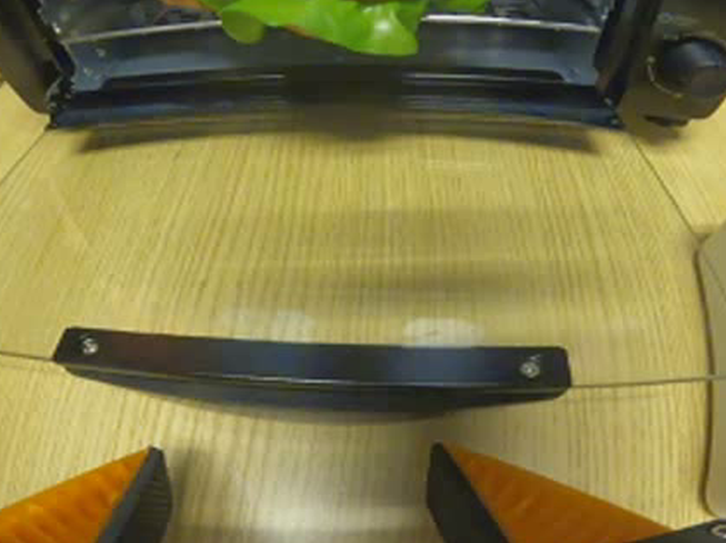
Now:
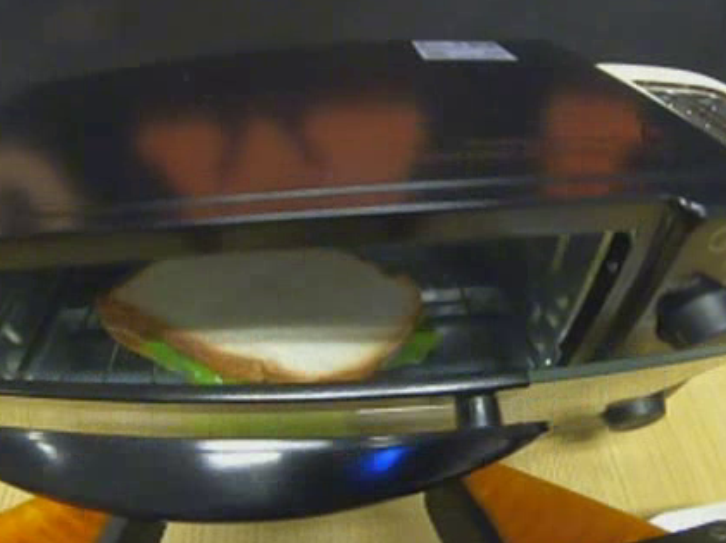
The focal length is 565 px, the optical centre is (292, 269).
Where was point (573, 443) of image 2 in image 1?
[638, 136]
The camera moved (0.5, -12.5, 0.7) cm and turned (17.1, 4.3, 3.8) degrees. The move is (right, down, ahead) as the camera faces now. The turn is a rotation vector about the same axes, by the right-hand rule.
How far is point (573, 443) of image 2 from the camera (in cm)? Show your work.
Match in image 1: (638, 136)
Lens distortion: too large to triangulate
Estimated depth ≈ 27.6 cm
